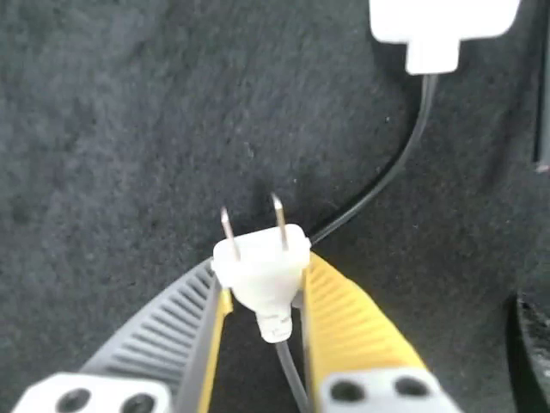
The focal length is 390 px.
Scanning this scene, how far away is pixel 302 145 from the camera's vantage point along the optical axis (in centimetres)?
11.5

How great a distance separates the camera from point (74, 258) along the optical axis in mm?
114

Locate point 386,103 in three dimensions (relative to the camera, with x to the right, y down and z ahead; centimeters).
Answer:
(3.6, -2.9, 11.5)

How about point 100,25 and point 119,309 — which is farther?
point 119,309

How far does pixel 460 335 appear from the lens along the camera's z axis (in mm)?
151

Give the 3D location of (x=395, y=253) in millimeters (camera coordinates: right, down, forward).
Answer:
(44, 17, 133)

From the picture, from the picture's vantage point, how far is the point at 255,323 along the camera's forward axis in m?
0.133

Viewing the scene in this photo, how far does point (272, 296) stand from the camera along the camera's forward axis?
0.115m

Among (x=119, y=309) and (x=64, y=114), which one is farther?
(x=119, y=309)

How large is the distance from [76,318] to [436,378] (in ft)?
0.446

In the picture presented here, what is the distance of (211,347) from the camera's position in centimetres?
9.5

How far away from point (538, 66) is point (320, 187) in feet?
0.252

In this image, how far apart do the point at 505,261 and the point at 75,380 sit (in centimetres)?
14.2

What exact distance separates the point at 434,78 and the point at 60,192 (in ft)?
0.363

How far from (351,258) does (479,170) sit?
0.167 ft

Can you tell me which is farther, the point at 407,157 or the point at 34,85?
the point at 407,157

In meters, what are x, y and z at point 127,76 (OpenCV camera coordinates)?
(-0.035, -0.032, 0.101)

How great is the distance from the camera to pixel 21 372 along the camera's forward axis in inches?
4.83

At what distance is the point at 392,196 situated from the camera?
12.6cm

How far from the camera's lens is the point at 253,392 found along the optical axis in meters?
0.142

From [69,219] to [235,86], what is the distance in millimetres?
59
